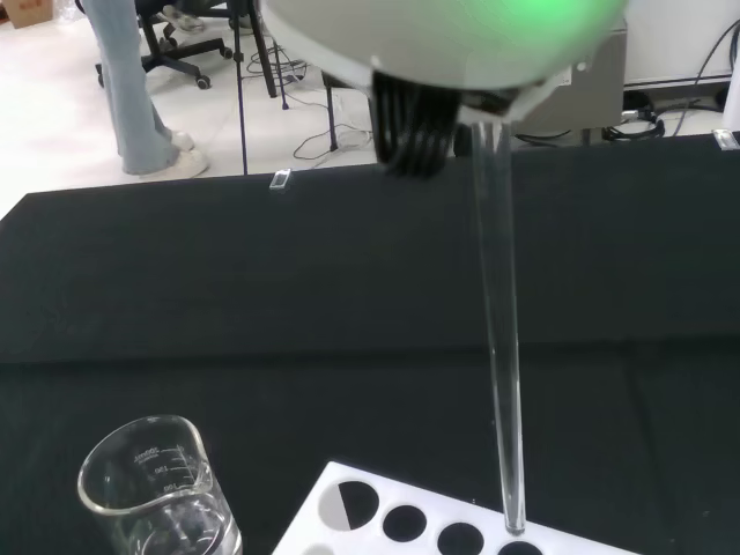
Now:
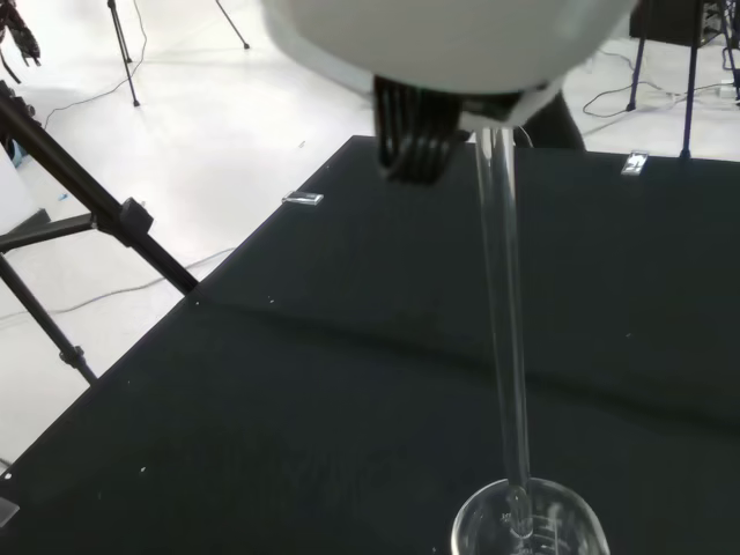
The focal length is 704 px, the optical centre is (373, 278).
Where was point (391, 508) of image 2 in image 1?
[67, 499]
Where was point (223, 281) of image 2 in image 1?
out of view
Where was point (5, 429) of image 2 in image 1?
out of view
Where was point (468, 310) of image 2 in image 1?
[139, 321]
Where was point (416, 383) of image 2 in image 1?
[90, 392]
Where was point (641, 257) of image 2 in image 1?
[283, 249]
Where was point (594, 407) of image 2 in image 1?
[244, 370]
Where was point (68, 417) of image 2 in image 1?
out of view
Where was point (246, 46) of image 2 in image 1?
out of view
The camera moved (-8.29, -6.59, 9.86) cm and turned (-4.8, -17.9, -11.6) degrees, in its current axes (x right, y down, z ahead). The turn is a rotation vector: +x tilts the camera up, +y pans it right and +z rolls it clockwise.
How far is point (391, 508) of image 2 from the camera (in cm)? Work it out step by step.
Match in image 1: (67, 499)
Lens distortion: small
Corrected for the turn = (67, 499) rotated by (4.8, 17.9, 11.6) degrees = (278, 382)
Disparity in y = 382 - 508 = -126 px
Pixels from centre = 382 - 278 = 104 px
Depth = (focal length * move down - pixels from centre * move ahead) / disparity = (704 * (-6.59) - 104 * 9.86) / (-126) = (-4639.36 - 1025.44) / (-126) = -5664.8 / (-126) = 45.0 cm
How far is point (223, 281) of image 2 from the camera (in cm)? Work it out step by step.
Match in image 1: out of view, so can't triangulate
Depth ≈ 68.5 cm
